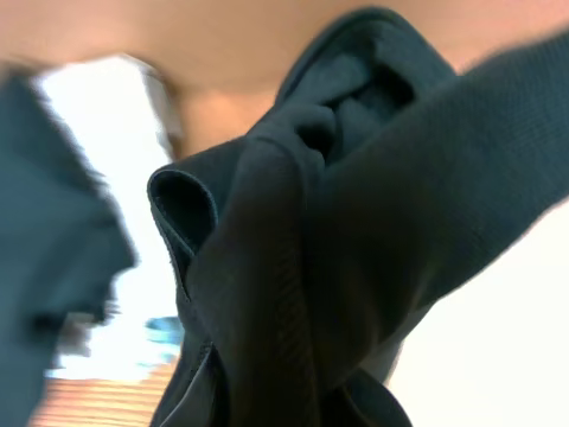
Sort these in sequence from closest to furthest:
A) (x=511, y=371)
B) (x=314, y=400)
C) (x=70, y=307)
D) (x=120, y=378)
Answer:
(x=314, y=400)
(x=70, y=307)
(x=511, y=371)
(x=120, y=378)

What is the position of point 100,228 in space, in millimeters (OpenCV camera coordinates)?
(-133, 11, 274)

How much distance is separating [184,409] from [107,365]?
0.977ft

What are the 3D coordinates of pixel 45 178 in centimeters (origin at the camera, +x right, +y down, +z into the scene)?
(-17.2, -2.5, 27.2)

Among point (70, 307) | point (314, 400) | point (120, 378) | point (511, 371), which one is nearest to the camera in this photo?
point (314, 400)

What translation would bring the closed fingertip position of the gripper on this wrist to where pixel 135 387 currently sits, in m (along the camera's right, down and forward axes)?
(-0.136, 0.129, 0.260)

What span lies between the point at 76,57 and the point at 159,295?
207 mm

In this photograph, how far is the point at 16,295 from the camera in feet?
0.817

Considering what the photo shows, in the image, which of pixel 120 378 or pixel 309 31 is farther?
pixel 120 378

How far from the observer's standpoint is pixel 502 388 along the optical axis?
11.20 inches

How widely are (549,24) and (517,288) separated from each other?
0.212 m

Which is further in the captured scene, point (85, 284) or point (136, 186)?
point (136, 186)

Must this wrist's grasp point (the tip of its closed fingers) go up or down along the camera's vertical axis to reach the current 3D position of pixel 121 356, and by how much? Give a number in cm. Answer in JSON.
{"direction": "down", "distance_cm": 8.2}

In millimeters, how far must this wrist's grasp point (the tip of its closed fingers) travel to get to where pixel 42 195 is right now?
245

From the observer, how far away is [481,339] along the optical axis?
0.292m

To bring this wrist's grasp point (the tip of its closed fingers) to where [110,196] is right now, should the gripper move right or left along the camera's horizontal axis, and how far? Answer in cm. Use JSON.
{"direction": "left", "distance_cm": 12.8}

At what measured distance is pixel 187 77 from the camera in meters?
0.370

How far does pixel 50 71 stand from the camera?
304 mm

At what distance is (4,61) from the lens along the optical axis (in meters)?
0.310

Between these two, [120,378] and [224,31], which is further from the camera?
[120,378]

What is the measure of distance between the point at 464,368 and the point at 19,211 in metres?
0.344

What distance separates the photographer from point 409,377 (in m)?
0.300

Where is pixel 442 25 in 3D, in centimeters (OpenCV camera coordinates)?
(12.6, -14.9, 30.7)

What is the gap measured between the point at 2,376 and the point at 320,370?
0.284 meters

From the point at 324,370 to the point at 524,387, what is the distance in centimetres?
28.6

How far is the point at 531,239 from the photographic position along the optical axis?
29.3 cm

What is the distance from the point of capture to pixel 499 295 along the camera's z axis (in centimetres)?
29.3
